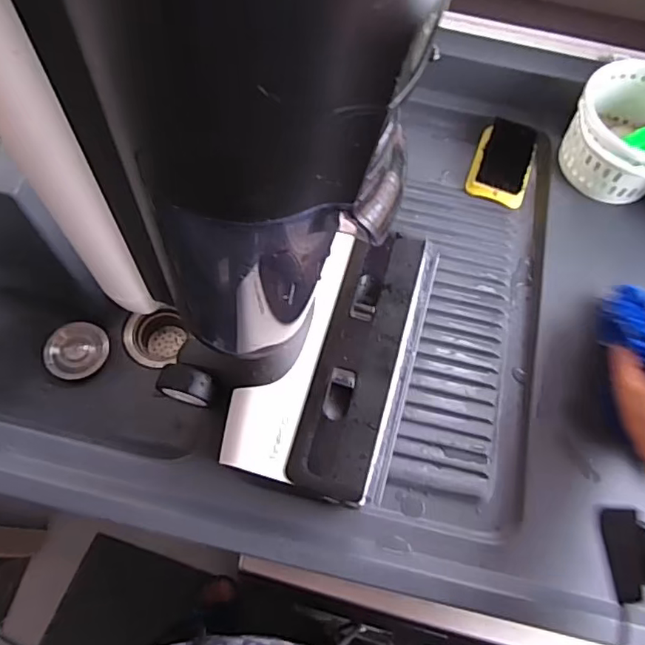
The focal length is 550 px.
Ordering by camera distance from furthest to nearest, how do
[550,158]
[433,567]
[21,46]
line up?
[550,158]
[433,567]
[21,46]

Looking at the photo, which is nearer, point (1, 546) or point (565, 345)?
point (565, 345)

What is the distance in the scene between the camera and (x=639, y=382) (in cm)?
48.8

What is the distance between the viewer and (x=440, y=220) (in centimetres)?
64.5

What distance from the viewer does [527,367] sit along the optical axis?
1.878 ft

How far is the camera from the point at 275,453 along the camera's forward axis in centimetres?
46.4

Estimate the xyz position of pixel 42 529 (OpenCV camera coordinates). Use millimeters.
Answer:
(-655, 484, 1284)

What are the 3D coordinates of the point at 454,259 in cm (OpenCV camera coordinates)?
(15.1, -7.1, 62.7)

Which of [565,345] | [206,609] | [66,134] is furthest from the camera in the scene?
[206,609]

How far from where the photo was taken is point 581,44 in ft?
2.29

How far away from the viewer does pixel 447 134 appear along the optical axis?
0.70 m

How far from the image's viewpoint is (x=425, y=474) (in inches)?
20.67

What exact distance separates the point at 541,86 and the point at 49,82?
0.61 metres

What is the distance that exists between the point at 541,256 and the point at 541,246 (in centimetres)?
1.1

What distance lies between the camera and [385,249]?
1.730 ft

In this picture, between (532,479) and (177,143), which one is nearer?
(177,143)

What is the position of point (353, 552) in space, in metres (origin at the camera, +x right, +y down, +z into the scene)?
(0.027, 0.203, 0.483)

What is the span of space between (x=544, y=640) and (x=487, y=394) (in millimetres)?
232

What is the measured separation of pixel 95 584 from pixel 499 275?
1.15 m

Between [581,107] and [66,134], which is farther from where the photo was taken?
[581,107]

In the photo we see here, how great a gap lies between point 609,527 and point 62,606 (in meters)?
1.23

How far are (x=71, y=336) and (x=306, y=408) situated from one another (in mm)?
442

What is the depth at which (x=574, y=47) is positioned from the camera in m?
0.69
